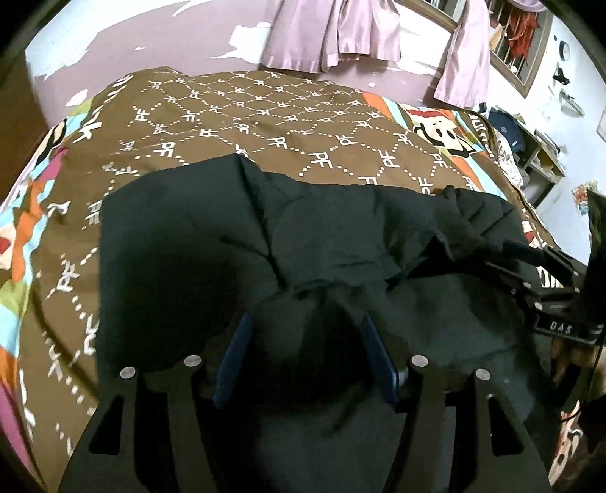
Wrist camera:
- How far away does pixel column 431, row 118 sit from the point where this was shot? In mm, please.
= 678
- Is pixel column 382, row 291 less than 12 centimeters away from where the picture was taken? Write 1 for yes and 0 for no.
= 0
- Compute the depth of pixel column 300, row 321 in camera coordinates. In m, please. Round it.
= 0.13
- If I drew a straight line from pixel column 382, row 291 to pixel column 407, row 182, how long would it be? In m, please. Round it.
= 0.21
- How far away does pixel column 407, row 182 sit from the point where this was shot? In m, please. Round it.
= 0.30
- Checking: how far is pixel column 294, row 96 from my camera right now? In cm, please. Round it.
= 49
